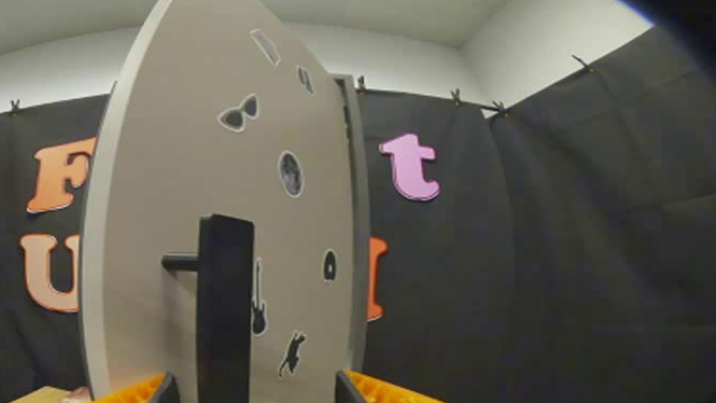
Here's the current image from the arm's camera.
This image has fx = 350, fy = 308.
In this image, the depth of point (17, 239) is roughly 0.652 m.
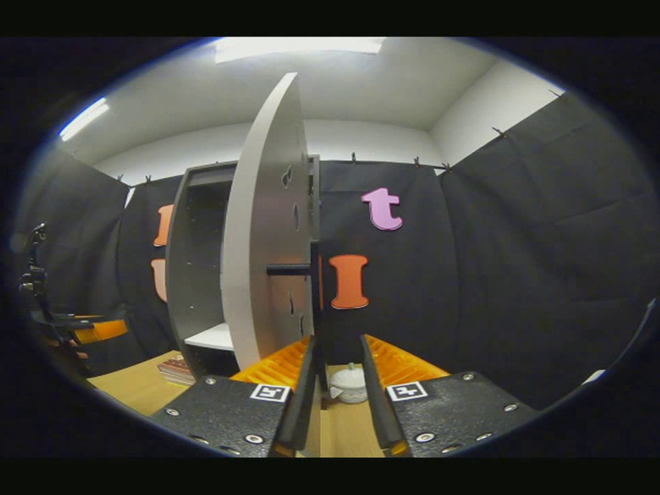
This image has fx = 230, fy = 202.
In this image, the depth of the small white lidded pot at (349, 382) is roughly 0.623 m.
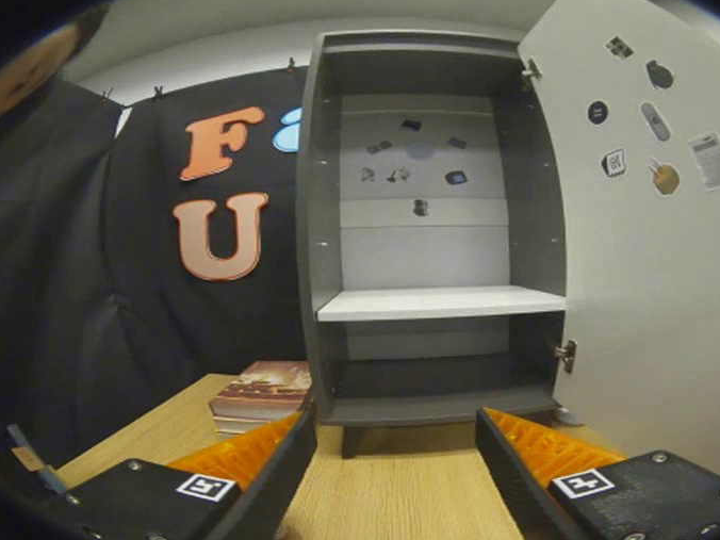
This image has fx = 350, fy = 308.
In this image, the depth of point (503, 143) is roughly 0.711 m.
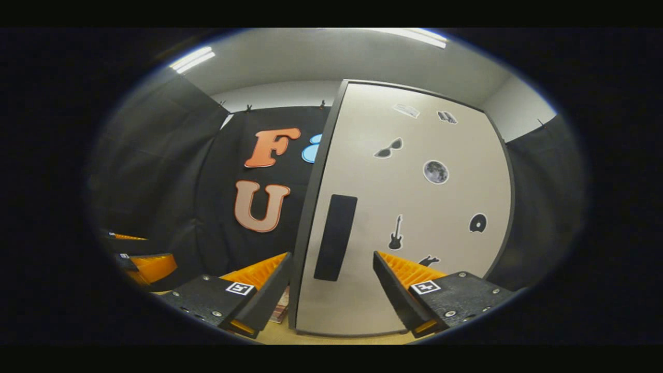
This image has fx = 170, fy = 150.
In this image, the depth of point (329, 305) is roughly 0.198 m.
